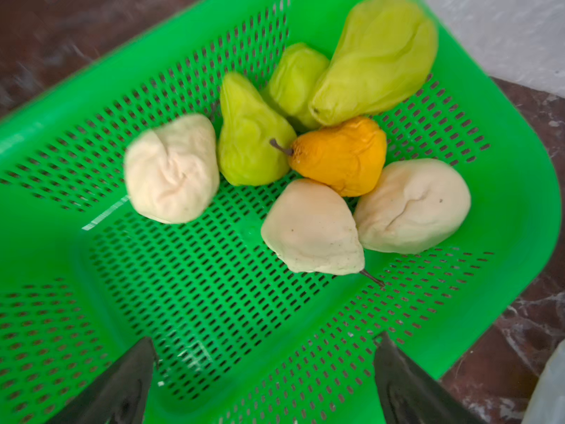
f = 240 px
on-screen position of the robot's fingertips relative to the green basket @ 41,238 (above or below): below
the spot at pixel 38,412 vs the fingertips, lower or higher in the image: lower
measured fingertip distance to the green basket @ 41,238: 21 centimetres
